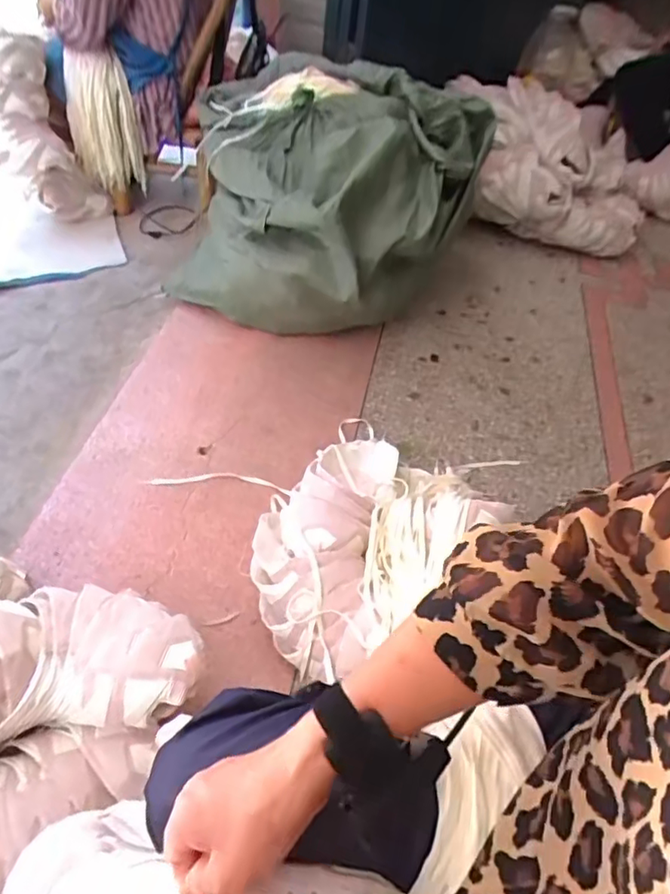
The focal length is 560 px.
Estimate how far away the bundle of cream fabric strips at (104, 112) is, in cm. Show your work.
Opposite edges: (91, 52), (116, 194)
Real size ≈ 37.5 cm
Size in the image = √((116 - 91)² + (194 - 52)²) = 144 px
Depth = focal length · real size / size in the image = 560 · 37.5 / 144 = 145.8 cm
